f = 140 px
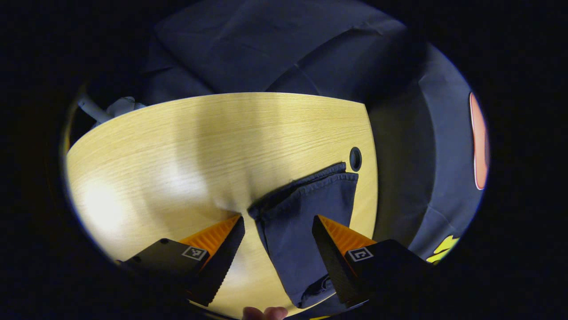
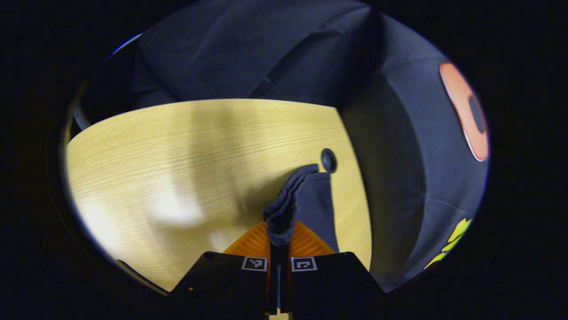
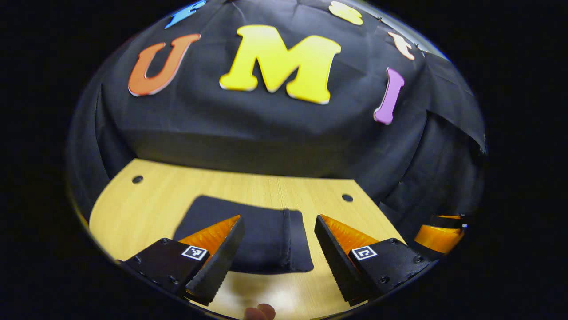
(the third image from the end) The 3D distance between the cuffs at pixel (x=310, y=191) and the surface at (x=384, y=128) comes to 299 mm.
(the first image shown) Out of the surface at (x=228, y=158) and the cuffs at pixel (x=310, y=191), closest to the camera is the surface at (x=228, y=158).
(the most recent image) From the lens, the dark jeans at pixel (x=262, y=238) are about 353 mm away.
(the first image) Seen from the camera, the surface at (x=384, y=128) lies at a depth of 302 mm.
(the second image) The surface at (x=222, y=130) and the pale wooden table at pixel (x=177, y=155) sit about 69 mm from each other.
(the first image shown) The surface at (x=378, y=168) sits 352 mm from the camera.
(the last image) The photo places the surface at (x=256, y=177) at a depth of 595 mm.
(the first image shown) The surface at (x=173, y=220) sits 108 mm from the camera.
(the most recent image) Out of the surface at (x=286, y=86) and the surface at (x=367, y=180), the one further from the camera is the surface at (x=367, y=180).
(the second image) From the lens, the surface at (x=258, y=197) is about 171 mm away.
